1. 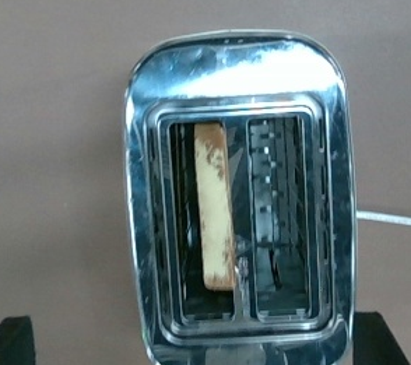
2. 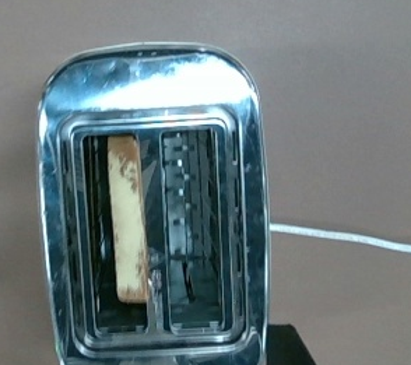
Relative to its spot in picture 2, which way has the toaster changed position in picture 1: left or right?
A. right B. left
A.
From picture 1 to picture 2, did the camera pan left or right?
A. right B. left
A.
